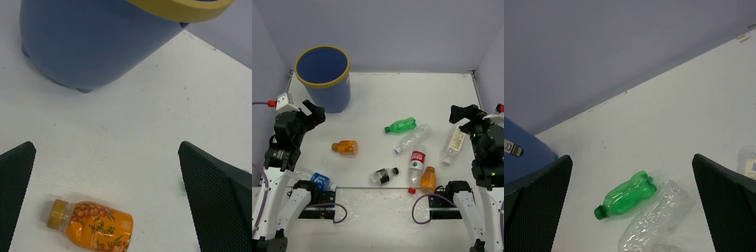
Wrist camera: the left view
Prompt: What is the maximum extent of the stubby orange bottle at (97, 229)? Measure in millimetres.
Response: around 117 mm

